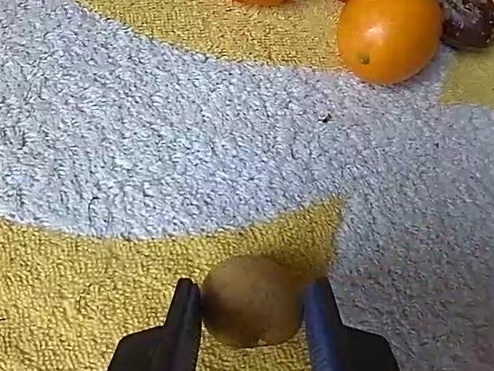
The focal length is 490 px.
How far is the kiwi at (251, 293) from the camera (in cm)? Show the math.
Actual span ≈ 2.4 cm
Edge pixels: (251, 256), (251, 346)
Apparent span = 346 − 256 = 90 px
Distance from the camera = focal length × actual span / apparent span = 490 × 2.4 / 90 = 13.1 cm
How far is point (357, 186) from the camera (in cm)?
16.7
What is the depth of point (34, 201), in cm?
13.8
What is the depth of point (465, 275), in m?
0.163
